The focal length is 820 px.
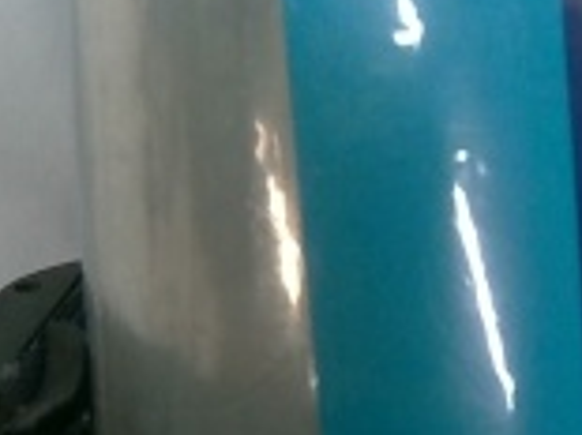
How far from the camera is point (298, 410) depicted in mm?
61

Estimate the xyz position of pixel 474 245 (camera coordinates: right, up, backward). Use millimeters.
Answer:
(13, -2, -59)

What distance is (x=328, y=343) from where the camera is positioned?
60 millimetres

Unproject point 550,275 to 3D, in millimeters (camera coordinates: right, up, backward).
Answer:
(19, -4, -60)

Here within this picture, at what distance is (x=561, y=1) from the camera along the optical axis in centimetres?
6.1

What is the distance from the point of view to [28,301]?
86 mm

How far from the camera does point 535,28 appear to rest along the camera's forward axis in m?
0.06

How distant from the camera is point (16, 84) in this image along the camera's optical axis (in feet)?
0.41

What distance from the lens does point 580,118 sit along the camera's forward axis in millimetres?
67

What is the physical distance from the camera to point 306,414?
0.06m

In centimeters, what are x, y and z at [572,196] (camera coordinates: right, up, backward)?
(2.3, 0.2, -6.8)

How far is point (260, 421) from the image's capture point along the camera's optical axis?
0.203 feet
